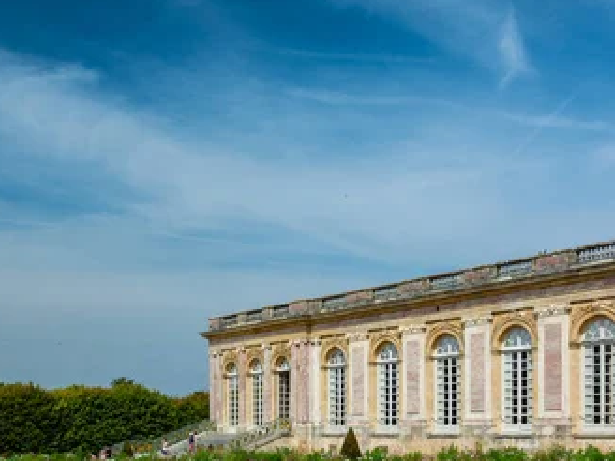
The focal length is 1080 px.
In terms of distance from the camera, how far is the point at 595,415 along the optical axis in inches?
1034

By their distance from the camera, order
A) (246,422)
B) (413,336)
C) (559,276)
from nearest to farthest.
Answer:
(559,276), (413,336), (246,422)

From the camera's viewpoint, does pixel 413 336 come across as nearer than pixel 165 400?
Yes

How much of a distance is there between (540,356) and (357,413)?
918 centimetres

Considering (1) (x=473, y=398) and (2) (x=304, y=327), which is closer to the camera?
(1) (x=473, y=398)

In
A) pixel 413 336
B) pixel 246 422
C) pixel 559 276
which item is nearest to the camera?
pixel 559 276

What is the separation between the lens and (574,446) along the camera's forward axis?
26248 mm

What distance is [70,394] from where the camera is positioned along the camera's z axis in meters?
43.6

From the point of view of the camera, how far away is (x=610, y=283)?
25.7 meters

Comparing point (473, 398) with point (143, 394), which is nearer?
point (473, 398)

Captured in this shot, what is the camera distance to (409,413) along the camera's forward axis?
32.6 metres

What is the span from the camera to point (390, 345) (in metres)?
34.1

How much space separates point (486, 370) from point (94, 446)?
19.8m

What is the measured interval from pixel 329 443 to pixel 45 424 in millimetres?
12177

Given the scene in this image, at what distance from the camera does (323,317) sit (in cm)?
3740

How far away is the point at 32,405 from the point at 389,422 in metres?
15.5

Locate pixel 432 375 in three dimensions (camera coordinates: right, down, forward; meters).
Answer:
(3.61, 4.23, 31.72)

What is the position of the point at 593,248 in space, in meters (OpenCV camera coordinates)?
(6.87, 0.43, 26.43)

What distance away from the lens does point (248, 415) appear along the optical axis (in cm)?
4270

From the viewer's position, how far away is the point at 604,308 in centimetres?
2586

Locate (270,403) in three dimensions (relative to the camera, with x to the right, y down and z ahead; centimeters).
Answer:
(-139, 657, 4096)

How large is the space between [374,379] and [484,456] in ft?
50.5

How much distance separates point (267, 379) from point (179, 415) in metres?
8.17
